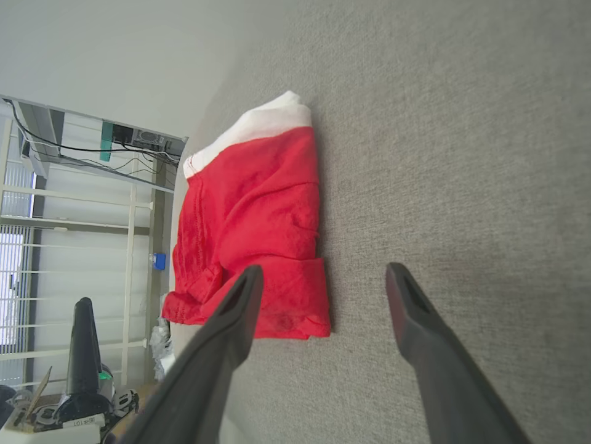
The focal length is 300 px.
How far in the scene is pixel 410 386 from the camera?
12.8 cm

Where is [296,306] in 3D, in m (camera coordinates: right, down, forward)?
(0.001, 0.047, 0.167)

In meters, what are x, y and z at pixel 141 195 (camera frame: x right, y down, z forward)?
(-1.085, -0.189, 2.215)

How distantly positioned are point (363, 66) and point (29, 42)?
0.87m

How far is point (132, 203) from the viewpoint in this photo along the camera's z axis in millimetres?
2249

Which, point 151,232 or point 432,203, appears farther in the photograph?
point 151,232

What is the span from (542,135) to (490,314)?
6.3cm

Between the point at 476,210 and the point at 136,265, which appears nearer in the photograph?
the point at 476,210

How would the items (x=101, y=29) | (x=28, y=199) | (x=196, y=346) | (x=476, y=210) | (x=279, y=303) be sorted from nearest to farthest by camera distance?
(x=196, y=346), (x=476, y=210), (x=279, y=303), (x=101, y=29), (x=28, y=199)

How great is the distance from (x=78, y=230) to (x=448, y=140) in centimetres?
265.7

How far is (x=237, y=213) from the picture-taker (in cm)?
20.9

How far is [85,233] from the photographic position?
2255 mm

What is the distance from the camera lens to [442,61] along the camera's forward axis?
0.13 m

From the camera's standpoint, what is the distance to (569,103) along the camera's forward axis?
8.5 cm

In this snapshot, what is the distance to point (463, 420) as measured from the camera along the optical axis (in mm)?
55

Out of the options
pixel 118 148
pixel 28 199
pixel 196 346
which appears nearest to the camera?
pixel 196 346

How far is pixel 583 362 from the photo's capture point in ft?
0.26

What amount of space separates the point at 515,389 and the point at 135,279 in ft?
8.52

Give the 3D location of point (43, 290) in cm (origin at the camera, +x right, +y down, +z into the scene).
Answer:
(-173.3, 47.3, 216.9)

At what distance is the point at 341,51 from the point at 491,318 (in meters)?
0.18

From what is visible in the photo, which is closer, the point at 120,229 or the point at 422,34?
the point at 422,34

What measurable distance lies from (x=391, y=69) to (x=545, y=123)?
85mm

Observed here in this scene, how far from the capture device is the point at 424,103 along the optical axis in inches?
5.17
